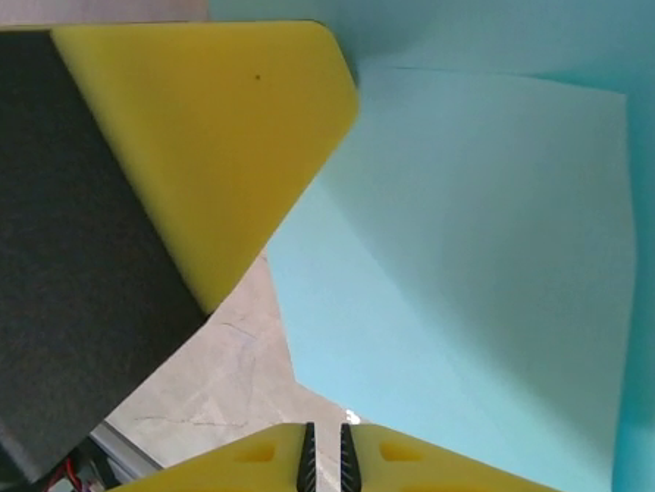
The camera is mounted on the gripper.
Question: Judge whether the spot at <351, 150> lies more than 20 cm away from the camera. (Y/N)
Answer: N

